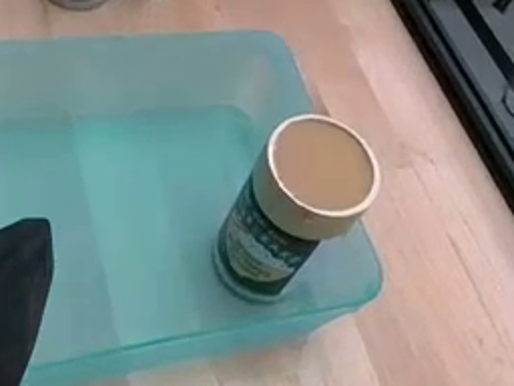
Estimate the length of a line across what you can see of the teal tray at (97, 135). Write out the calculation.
True size ≈ 18.7 cm
Edge pixels: (101, 38), (112, 376)
Size in the image = √((112 − 101)² + (376 − 38)²) = 338 px
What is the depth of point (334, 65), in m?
0.516
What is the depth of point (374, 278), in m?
0.336
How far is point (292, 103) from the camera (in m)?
0.413
